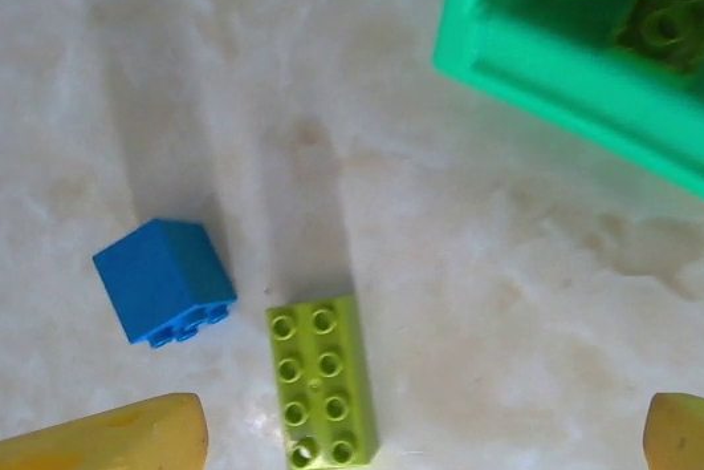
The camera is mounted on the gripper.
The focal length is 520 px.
<question>Starting a slow upward pan at the bottom of the picture, which would a viewer see before the other: the yellow-green brick at (324, 384) or the blue brick at (163, 282)?</question>
<answer>the yellow-green brick</answer>
<question>Pushing the blue brick at (163, 282) away from the yellow-green brick at (324, 384): right or left, camera view?</question>
<answer>left</answer>
<question>If the photo were rotated 90 degrees clockwise, which would be further left: the blue brick at (163, 282) or the yellow-green brick at (324, 384)?</question>
<answer>the yellow-green brick</answer>
<question>If this photo were rotated 90 degrees counterclockwise, would the blue brick at (163, 282) end up above or below the yellow-green brick at (324, 384)?</question>
<answer>below</answer>
